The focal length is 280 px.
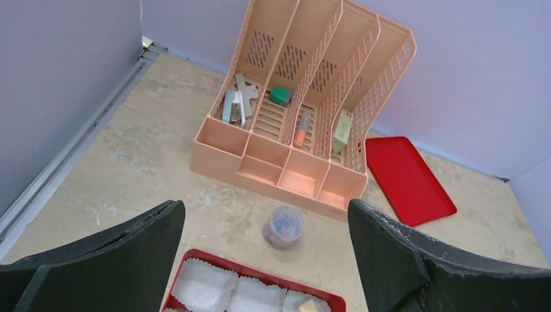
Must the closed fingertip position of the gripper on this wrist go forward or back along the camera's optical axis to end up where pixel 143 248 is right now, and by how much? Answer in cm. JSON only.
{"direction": "back", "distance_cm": 4.6}

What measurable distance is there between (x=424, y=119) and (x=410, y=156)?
10.9 centimetres

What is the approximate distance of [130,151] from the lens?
50.1 cm

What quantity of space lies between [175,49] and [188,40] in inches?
1.84

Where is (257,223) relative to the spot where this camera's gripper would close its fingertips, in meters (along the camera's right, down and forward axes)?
(-0.032, 0.092, 0.356)

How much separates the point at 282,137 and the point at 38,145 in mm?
445

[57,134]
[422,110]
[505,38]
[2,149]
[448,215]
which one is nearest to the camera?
[2,149]

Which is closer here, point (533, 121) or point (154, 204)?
point (154, 204)

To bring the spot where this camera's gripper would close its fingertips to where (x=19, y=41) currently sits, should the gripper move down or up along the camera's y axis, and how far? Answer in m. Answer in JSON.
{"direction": "up", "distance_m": 0.177}

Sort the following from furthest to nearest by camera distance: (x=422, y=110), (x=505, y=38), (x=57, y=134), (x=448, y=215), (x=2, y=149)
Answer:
(x=422, y=110) > (x=448, y=215) > (x=505, y=38) > (x=57, y=134) > (x=2, y=149)

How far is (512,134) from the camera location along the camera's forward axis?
2.518 ft

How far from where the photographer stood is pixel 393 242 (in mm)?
91

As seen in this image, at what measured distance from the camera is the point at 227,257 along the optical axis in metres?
0.45

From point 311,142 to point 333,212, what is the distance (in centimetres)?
18.9

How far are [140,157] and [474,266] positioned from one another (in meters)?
0.53

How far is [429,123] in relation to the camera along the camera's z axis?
2.547 feet

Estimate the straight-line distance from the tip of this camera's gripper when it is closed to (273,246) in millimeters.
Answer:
358

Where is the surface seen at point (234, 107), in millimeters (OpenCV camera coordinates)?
(-99, -113, 617)

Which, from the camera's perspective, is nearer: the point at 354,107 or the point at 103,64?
the point at 103,64

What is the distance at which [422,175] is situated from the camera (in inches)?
29.54

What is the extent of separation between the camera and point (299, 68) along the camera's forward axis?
676mm

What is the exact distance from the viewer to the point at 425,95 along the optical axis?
711mm

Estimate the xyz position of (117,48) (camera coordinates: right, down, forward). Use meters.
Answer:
(-0.345, -0.235, 0.588)

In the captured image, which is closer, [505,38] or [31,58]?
[31,58]

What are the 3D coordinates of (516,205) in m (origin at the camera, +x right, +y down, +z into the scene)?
(0.713, 0.139, 0.830)

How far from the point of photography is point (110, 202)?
1.438ft

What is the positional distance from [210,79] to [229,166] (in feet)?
0.97
